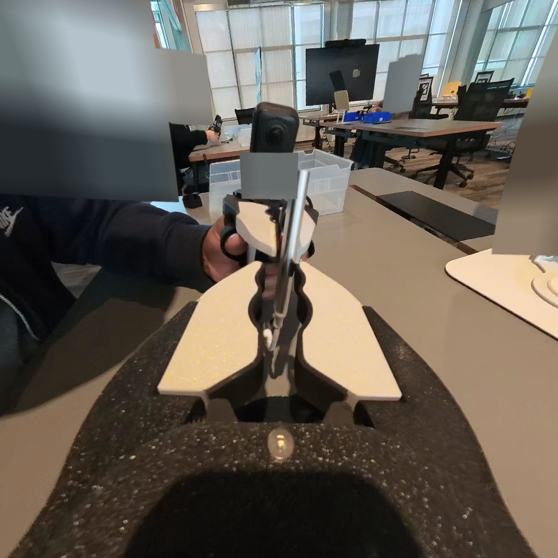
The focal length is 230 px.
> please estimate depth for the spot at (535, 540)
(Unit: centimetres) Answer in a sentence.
Along the camera's viewing axis, the spot at (535, 540) is 12.7 cm out.
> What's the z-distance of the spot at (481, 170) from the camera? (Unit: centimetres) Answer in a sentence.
The spot at (481, 170) appears at a camera distance of 327.5 cm.
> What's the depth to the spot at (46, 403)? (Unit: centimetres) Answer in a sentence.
In camera coordinates, the spot at (46, 403) has a depth of 21.7 cm.
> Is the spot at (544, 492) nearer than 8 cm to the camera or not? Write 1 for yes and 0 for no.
0
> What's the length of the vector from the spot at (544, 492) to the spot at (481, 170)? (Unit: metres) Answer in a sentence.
Measured point to point, the spot at (544, 492) and the spot at (481, 170) are 4.435 m apart.
